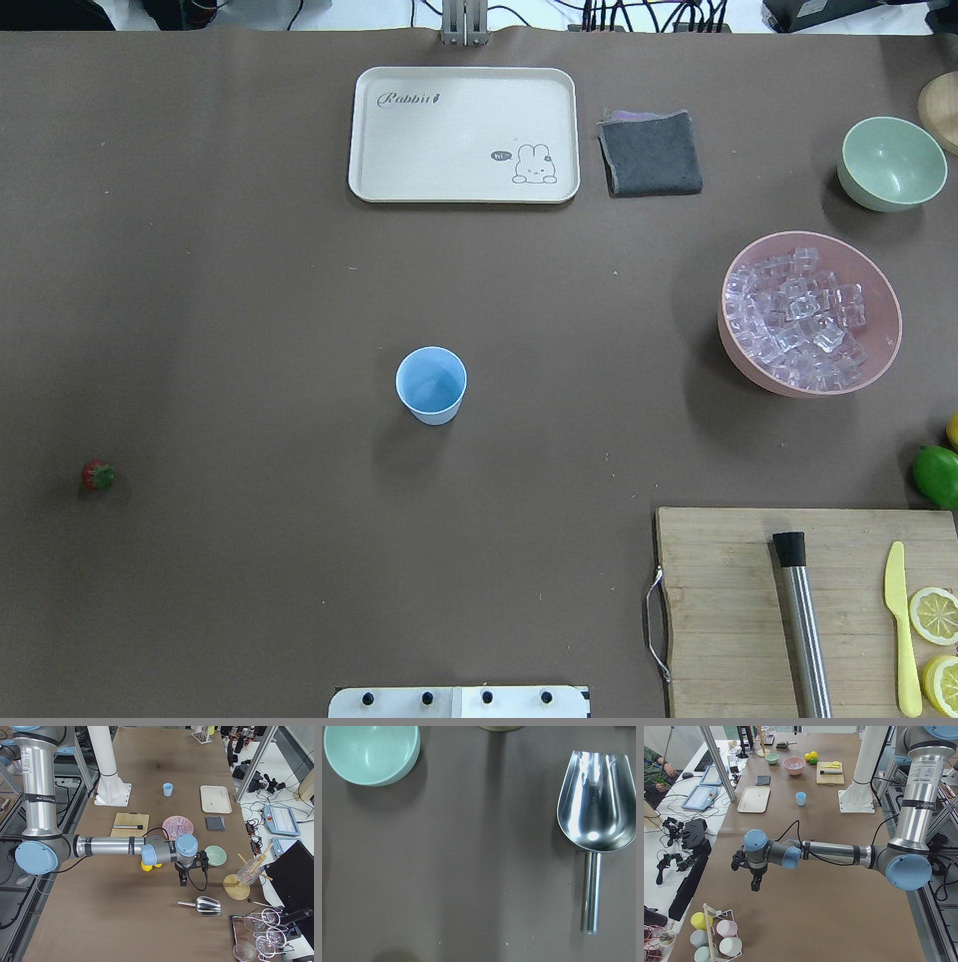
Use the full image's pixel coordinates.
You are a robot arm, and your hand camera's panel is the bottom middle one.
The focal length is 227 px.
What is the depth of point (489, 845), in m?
0.332
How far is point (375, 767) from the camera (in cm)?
35.3
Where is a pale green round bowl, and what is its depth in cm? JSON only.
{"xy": [371, 753], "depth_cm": 35.4}
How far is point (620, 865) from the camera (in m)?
0.309
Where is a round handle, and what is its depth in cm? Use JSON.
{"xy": [591, 893], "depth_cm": 26.4}
